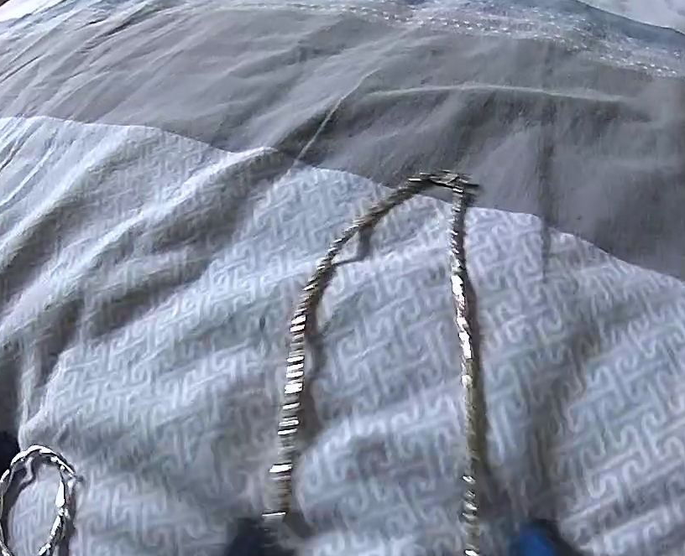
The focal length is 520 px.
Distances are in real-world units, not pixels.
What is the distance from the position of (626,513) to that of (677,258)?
8.4cm

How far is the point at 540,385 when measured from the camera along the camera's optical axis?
0.115 meters

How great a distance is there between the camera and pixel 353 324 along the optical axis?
0.137m

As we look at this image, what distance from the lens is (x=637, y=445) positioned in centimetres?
10.0

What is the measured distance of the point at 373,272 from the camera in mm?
148

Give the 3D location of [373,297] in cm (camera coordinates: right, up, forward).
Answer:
(0.8, -0.5, 14.2)

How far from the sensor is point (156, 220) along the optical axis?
179 mm

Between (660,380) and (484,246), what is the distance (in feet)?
0.206

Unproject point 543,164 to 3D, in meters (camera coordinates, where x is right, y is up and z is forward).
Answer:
(0.069, 0.043, 0.172)

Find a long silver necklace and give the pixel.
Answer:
(385, 461)

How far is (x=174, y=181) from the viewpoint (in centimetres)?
19.4

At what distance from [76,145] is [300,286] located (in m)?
0.161

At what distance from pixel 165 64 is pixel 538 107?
0.208 meters

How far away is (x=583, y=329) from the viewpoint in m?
0.123

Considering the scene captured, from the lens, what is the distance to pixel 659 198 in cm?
15.5

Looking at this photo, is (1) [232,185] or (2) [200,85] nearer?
(1) [232,185]

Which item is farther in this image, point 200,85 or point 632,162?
point 200,85

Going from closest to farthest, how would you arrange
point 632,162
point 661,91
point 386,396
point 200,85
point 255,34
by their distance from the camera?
point 386,396 < point 632,162 < point 661,91 < point 200,85 < point 255,34
